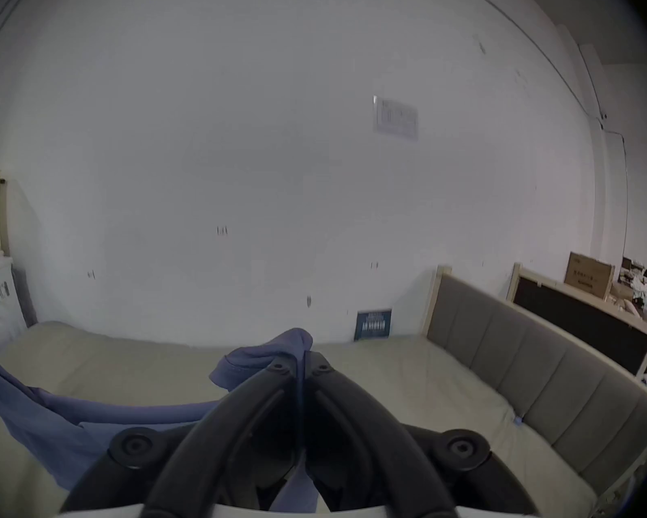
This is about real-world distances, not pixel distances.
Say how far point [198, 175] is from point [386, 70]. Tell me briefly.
902 mm or so.

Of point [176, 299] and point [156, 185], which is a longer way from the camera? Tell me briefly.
Point [176, 299] is the more distant one.

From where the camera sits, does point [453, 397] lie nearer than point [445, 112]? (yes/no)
Yes

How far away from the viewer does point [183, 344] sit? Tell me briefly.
Approximately 779 mm.

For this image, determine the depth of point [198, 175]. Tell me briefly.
Maybe 695 mm.

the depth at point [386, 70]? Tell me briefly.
Roughly 768 mm from the viewpoint.

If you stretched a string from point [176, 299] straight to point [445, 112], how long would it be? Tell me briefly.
Estimated: 1465 mm.

